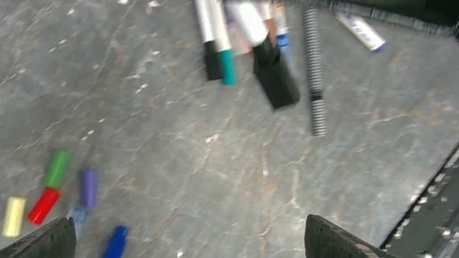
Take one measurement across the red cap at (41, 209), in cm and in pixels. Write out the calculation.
Actual size ≈ 3.2 cm
Endpoints: (33, 223), (54, 189)
Apparent size = √((54 − 33)² + (223 − 189)²) = 40 px
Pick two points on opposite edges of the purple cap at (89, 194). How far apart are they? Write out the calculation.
Actual size ≈ 3.1 cm
Endpoints: (89, 170), (89, 208)
Apparent size = 208 − 170 = 38 px
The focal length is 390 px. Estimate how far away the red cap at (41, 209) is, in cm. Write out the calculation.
Depth = focal length × actual size / apparent size = 390 × 3.2 / 40 = 31.2 cm
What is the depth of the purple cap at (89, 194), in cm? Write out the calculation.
Depth = focal length × actual size / apparent size = 390 × 3.1 / 38 = 31.8 cm
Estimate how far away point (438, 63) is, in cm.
42.9
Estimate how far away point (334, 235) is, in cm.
11.7
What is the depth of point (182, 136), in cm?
35.2
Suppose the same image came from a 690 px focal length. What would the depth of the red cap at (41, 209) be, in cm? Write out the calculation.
Depth = focal length × actual size / apparent size = 690 × 3.2 / 40 = 55.2 cm
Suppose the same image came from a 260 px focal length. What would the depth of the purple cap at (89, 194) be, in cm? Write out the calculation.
Depth = focal length × actual size / apparent size = 260 × 3.1 / 38 = 21.2 cm
